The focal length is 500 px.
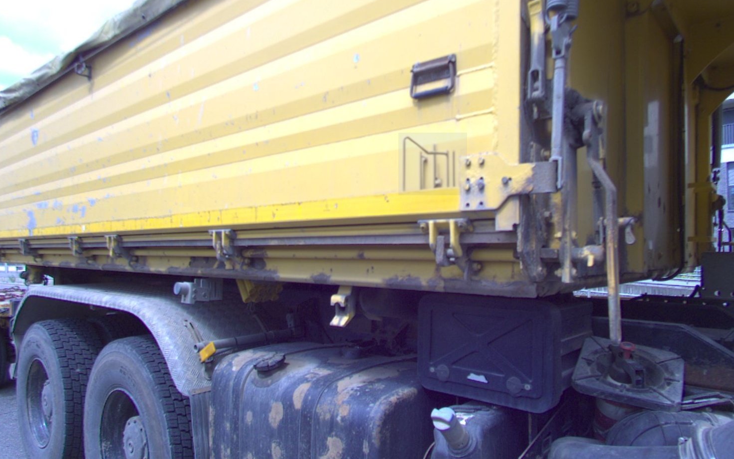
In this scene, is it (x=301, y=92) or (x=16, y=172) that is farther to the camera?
(x=16, y=172)

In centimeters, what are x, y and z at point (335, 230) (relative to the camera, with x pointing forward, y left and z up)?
(153, 10, 0)

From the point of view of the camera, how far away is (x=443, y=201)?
1603 millimetres

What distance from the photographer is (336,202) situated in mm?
1804

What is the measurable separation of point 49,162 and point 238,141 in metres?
1.69

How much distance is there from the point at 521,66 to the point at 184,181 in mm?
1161

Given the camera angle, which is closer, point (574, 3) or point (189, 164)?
point (574, 3)

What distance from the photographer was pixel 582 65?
4.34 ft

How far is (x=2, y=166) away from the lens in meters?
3.57

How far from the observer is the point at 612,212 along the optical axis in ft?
4.01

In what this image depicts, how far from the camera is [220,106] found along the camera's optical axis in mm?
1606

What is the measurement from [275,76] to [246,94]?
0.57ft

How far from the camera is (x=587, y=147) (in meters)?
1.08

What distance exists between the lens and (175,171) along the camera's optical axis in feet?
5.60

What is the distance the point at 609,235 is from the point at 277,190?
116 centimetres

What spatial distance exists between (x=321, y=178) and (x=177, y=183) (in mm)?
508

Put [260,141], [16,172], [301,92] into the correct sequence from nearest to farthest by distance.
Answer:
[301,92], [260,141], [16,172]

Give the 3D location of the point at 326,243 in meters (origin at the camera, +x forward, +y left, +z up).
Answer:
(1.54, 0.13, -0.04)

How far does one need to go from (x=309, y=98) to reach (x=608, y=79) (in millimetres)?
827

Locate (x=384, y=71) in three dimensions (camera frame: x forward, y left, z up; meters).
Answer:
(1.34, -0.05, 0.41)

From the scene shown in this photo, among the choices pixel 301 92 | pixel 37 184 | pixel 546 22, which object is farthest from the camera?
pixel 37 184

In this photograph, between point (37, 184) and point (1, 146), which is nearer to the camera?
point (37, 184)

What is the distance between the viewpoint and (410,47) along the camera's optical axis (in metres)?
1.31
